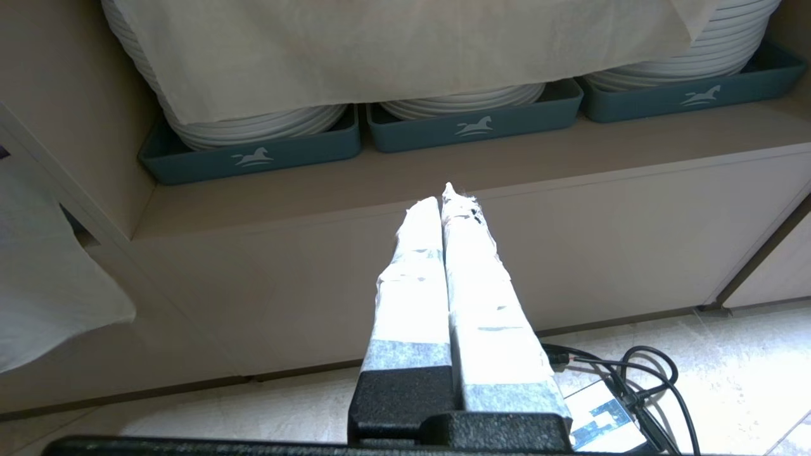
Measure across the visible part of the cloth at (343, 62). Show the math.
Actual span ≈ 50.6 cm
Edge pixels: (148, 62), (635, 62)
Apparent span = 635 - 148 = 487 px
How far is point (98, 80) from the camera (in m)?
0.439
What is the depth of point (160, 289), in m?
0.494
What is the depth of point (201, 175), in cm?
50.7
